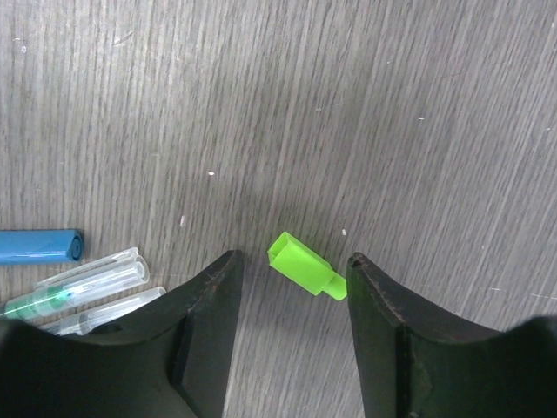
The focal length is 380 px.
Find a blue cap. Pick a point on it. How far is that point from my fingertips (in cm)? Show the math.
Where the fingertips would meet: at (291, 259), depth ≈ 14.9 cm
Blue cap: at (7, 247), depth ≈ 12.9 cm
Forward = object depth - fingertip depth = 12.9 - 14.9 = -2.0 cm
Right of the fingertips ≈ -9.8 cm
Down from the fingertips ≈ -0.6 cm
Straight-line distance = sqrt(forward^2 + right^2 + down^2) = sqrt((-2.0)^2 + (-9.8)^2 + (-0.6)^2) = 10.0 cm
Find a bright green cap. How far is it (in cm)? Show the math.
Position in the image: (297, 261)
Edge pixels: (298, 284), (319, 256)
Span in pixels = sqrt((319 - 298)^2 + (284 - 256)^2) = 35 px
True span ≈ 1.4 cm
Depth = focal length * true span / span in pixels = 380 * 1.4 / 35 = 15.2 cm
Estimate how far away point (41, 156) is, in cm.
13.0
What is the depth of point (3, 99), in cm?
12.3
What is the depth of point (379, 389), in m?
0.090
